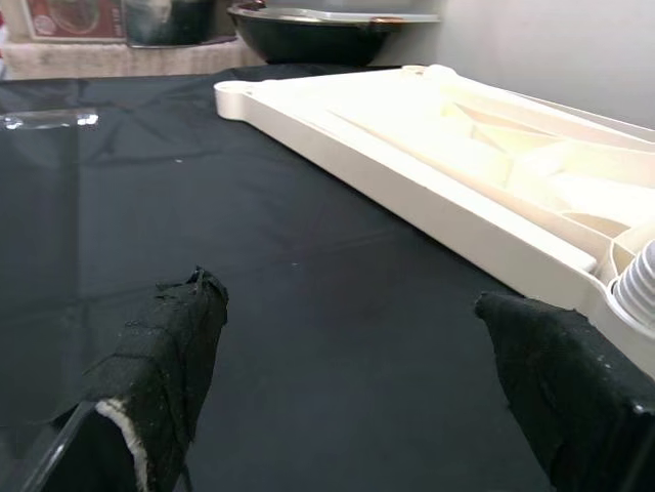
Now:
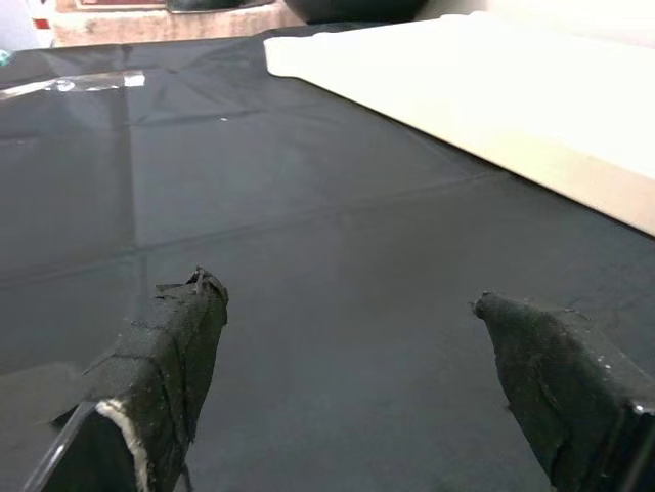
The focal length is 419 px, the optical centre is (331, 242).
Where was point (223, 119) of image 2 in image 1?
[178, 160]
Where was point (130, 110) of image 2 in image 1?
[81, 148]
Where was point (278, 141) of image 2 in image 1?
[233, 185]
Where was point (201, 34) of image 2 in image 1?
[161, 69]
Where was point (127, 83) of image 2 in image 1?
[79, 121]
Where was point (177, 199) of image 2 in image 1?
[126, 245]
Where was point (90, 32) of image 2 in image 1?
[45, 63]
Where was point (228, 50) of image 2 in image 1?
[187, 89]
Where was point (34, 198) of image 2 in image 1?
out of view
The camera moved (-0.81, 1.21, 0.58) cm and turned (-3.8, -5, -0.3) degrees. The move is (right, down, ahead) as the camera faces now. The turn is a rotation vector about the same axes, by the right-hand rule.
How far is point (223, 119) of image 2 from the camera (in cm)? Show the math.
Same point in image 1: (178, 160)
Lens distortion: small
Without the rotation = (178, 160) rotated by (3.8, 5, 0.3) degrees = (217, 133)
Shift in y = 133 − 119 = 14 px
Pixels from centre = 133 − 242 = -109 px
Depth = (focal length × move down − pixels from centre × move ahead) ÷ shift = (419 × 1.21 − (-109) × 0.58) ÷ 14 = (506.99 − (-63.22)) ÷ 14 = 570.21 ÷ 14 = 40.7 cm
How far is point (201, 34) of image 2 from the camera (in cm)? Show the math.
Same point in image 1: (161, 69)
Lens distortion: small
Without the rotation = (161, 69) rotated by (3.8, 5, 0.3) degrees = (199, 41)
Shift in y = 41 − 34 = 7 px, too small to triangulate
Depth by eye ≈ 99.4 cm
